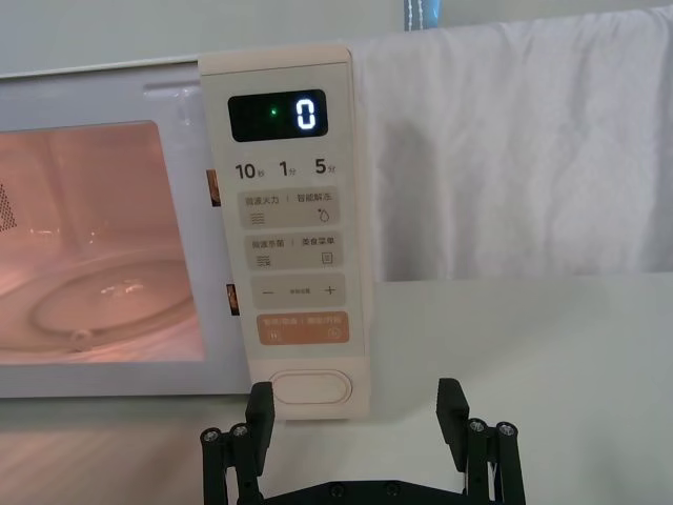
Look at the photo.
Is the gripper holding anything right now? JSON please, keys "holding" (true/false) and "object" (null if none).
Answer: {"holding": false, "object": null}
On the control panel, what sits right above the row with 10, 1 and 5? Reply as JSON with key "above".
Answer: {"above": "digital display"}
What distance is the button seen at (311,388) from the camera at in inches? A rough figure will do.
Answer: 11 in
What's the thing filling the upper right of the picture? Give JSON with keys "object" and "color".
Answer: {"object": "hanging cloth", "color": "white"}
Depth reading at the orange key seen at (302,329) in inches? A rough figure will do.
Answer: 11 in
I need to know which of pixel (645,412) and pixel (73,165) is farther from the camera.
Answer: pixel (73,165)
